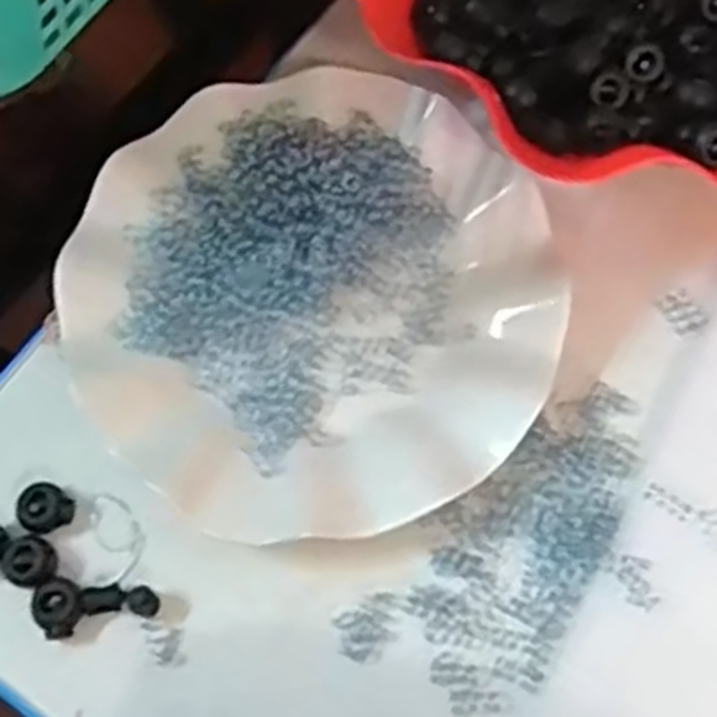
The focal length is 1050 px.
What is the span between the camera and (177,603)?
37.2 centimetres

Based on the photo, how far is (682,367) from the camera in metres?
0.41

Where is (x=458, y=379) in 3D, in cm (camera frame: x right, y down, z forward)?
(3.7, 0.8, 39.1)

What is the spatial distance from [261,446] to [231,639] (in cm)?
6.6

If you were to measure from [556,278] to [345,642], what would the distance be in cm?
15.2

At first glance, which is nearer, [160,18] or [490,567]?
[490,567]

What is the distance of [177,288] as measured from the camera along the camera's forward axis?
0.40 meters

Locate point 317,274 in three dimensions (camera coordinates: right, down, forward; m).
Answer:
(-0.016, -0.032, 0.401)

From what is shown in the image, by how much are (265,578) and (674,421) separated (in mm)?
161

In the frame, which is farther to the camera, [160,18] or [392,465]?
[160,18]

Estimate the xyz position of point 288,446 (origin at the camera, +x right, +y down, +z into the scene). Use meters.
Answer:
(-0.025, 0.031, 0.383)

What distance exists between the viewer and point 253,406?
390mm

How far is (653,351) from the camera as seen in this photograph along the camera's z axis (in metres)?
0.41

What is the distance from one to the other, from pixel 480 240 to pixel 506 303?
30 mm

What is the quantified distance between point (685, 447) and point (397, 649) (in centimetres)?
12.9

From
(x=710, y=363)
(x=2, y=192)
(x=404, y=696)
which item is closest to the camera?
(x=404, y=696)

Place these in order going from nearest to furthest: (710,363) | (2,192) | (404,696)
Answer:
(404,696) < (710,363) < (2,192)

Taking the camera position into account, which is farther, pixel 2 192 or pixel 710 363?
pixel 2 192

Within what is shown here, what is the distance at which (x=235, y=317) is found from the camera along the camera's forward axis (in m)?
0.40

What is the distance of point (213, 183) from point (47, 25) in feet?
0.38

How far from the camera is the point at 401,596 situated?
0.37m

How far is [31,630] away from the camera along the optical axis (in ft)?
1.20

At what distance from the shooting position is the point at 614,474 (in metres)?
0.39
